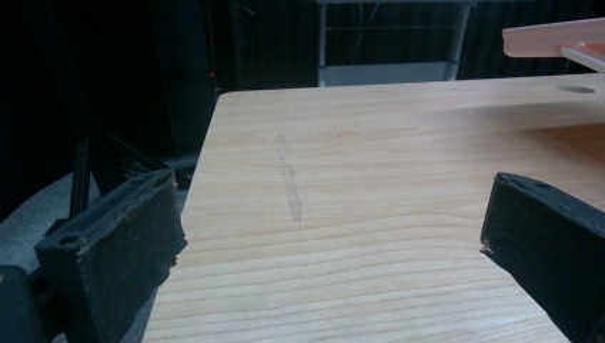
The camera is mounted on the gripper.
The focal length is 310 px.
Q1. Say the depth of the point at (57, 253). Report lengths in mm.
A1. Somewhere near 54 millimeters.

